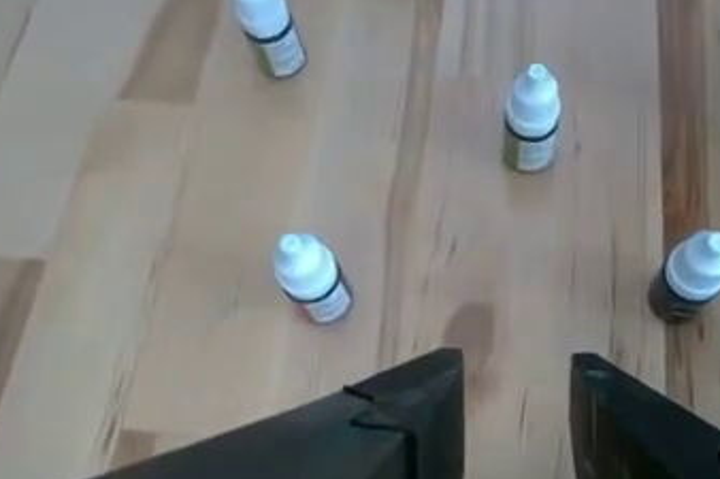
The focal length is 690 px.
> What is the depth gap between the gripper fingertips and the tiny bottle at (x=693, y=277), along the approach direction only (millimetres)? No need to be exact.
The tiny bottle at (x=693, y=277): 91 mm.
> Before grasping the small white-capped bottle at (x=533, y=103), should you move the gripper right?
Yes.
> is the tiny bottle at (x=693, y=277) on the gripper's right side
Yes.
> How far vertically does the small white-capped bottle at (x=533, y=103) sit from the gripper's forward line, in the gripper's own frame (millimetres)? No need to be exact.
Offset is 25 mm up.
